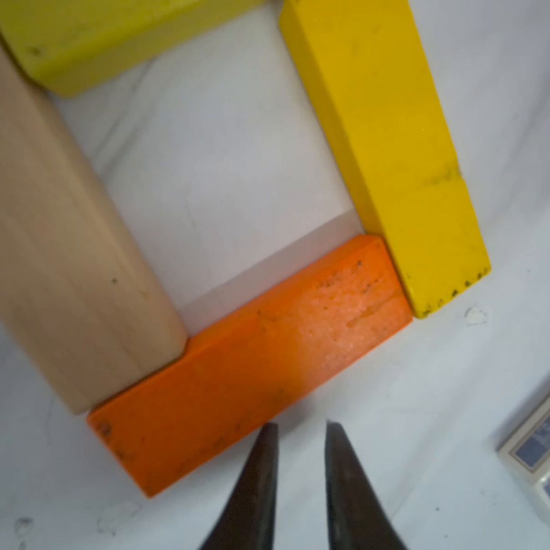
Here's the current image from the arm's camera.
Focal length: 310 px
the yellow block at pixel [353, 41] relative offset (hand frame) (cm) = right: 1.3, up: 10.1, forward: 3.0
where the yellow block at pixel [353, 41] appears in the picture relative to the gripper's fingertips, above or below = above
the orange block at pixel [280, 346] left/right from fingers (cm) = left: 0.6
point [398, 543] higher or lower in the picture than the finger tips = lower
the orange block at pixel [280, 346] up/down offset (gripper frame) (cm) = up: 3.0
